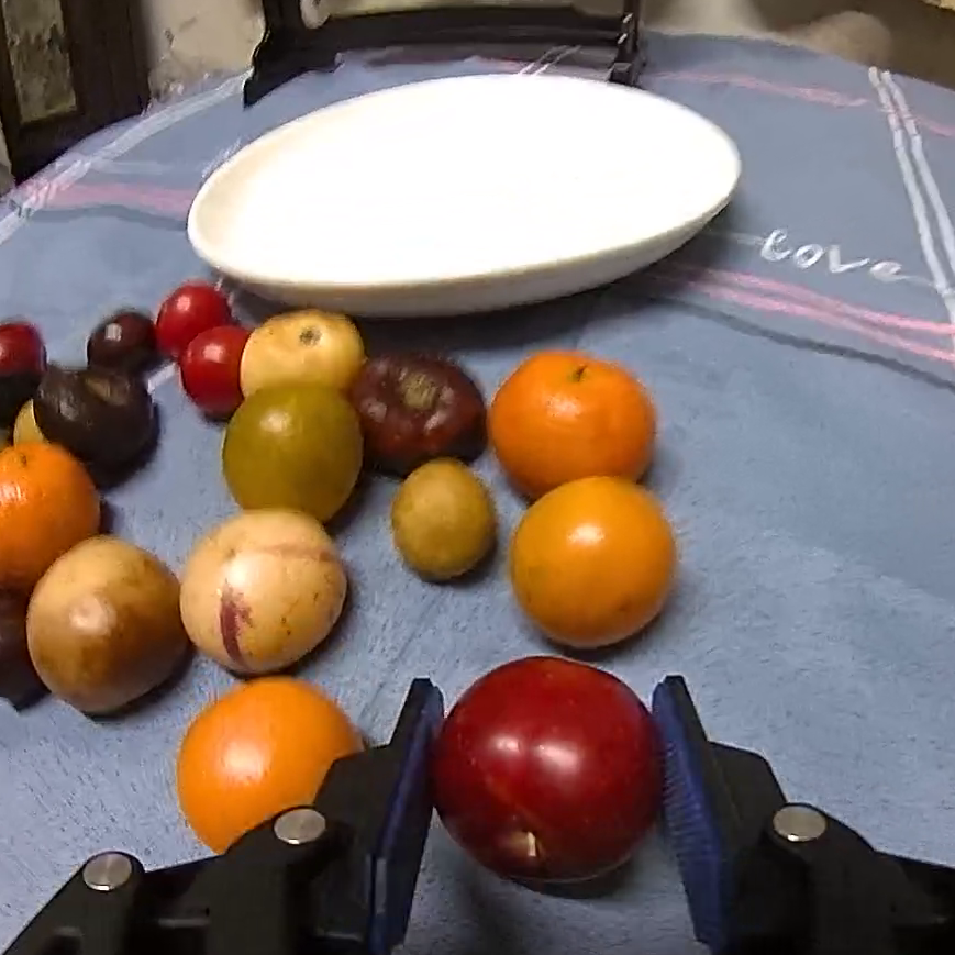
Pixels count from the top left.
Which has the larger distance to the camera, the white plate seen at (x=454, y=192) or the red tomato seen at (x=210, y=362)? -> the white plate
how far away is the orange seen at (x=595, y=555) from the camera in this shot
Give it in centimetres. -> 14 cm
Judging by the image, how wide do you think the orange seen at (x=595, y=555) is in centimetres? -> 3 cm
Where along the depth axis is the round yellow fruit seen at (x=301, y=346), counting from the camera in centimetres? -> 19 cm
